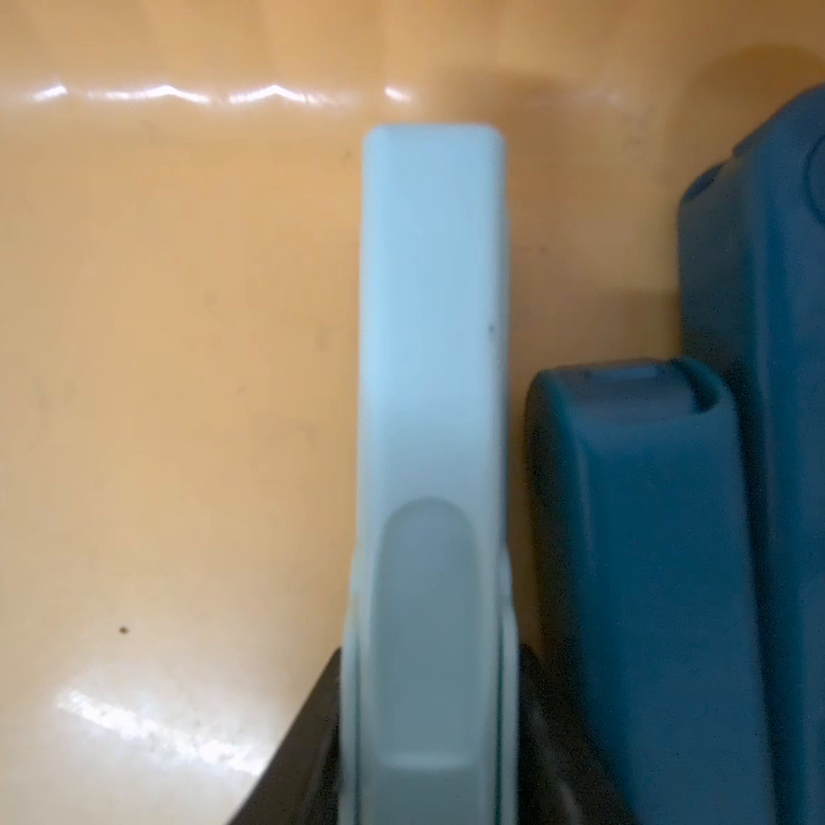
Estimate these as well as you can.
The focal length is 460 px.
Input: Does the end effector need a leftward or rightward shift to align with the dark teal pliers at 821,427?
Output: Right, judging by the image.
